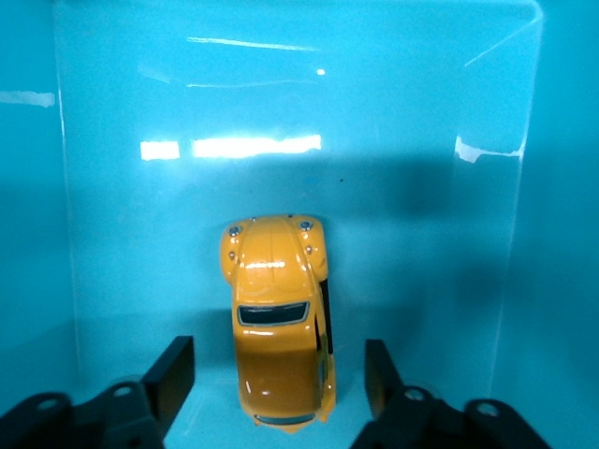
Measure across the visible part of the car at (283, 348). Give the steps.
Physical size ≈ 10.0 cm
Edge pixels: (268, 216), (293, 431)
Size in pixels = √((293 - 268)² + (431 - 216)²) = 216 px
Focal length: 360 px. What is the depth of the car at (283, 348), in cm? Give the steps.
Distance from the camera = focal length · physical size / size in pixels = 360 · 10.0 / 216 = 16.7 cm
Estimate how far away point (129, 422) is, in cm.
9.0
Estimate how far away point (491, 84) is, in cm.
16.3
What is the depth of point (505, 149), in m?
0.167
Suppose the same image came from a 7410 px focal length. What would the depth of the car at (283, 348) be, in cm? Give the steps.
Distance from the camera = focal length · physical size / size in pixels = 7410 · 10.0 / 216 = 343.1 cm
